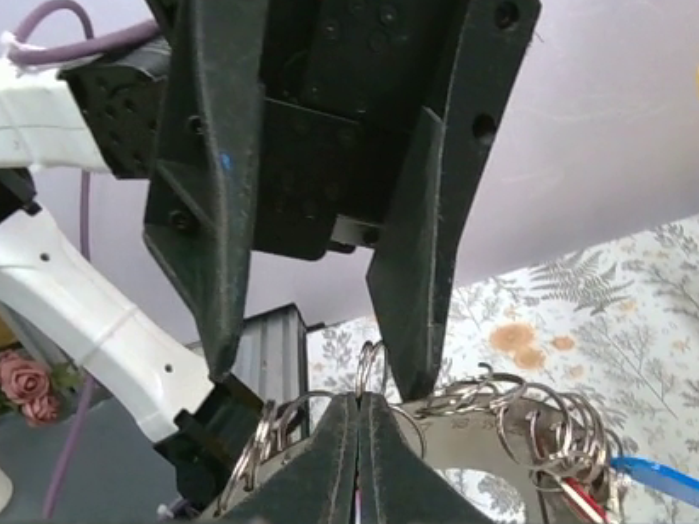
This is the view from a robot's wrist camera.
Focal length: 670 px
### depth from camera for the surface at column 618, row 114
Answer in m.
0.778

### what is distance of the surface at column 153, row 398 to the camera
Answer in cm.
50.0

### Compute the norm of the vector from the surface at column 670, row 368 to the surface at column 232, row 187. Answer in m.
0.552

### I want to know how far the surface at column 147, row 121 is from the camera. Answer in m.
0.313

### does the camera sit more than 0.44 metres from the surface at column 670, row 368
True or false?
true

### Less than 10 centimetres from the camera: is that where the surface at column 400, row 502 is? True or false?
true

